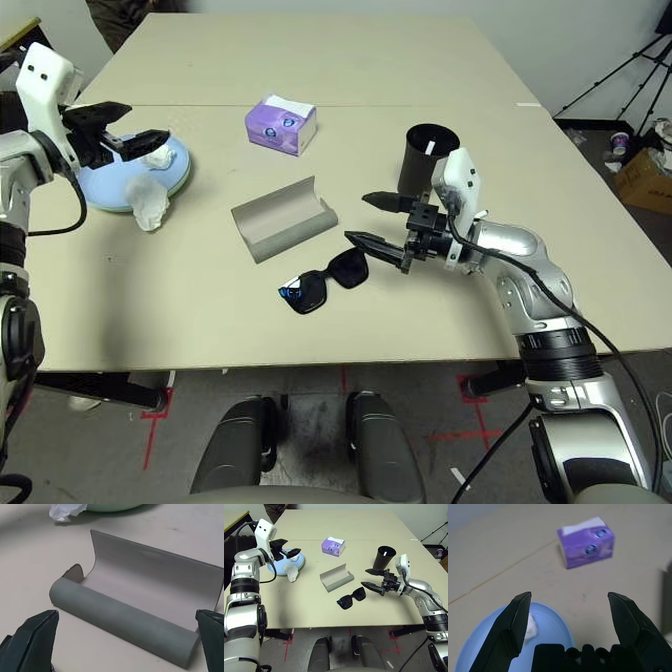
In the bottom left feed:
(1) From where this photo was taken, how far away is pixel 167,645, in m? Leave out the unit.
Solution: 0.217
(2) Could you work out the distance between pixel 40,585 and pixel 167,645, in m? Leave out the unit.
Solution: 0.167
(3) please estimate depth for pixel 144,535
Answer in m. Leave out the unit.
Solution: 0.399
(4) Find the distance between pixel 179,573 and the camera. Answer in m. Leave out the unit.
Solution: 0.274
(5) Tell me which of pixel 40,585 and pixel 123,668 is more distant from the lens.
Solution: pixel 40,585
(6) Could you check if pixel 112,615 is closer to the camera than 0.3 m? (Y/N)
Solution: Y
